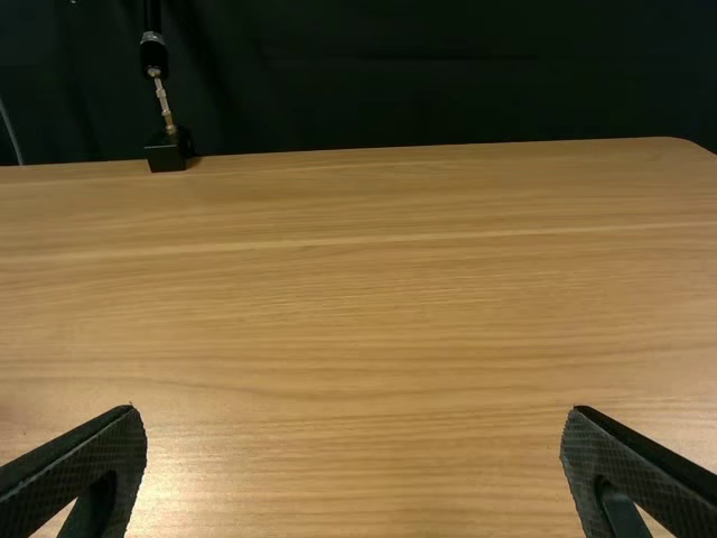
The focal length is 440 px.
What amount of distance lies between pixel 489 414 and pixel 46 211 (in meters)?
0.51

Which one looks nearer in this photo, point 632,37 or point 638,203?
point 638,203

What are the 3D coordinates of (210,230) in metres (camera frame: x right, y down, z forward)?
(-0.144, -0.041, 0.443)

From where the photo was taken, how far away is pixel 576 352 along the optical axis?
29.5 cm

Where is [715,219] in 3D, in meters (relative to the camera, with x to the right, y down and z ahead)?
(0.358, -0.051, 0.423)

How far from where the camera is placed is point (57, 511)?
0.07 m

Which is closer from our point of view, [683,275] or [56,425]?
[56,425]

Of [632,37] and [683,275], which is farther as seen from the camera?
[632,37]

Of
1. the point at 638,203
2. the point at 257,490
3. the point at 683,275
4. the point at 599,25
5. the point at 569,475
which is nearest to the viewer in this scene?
the point at 569,475

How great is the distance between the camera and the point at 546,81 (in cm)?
63.5

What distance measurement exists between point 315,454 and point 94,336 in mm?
200

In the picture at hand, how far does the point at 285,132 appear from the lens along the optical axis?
0.70m

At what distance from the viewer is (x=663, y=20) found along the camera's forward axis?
58.6 centimetres

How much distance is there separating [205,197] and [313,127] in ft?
0.86

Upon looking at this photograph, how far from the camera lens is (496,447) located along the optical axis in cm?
24.2

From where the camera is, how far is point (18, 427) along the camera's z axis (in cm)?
26.5

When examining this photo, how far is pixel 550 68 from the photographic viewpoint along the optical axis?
626 mm

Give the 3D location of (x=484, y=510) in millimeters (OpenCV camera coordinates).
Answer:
(67, 120, 215)

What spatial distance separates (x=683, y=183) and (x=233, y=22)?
61.5cm

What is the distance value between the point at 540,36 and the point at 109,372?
0.66 meters

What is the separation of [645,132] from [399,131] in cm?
38.2

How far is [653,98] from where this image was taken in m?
0.64

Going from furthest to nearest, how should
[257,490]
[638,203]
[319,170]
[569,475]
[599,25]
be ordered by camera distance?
[599,25], [319,170], [638,203], [257,490], [569,475]
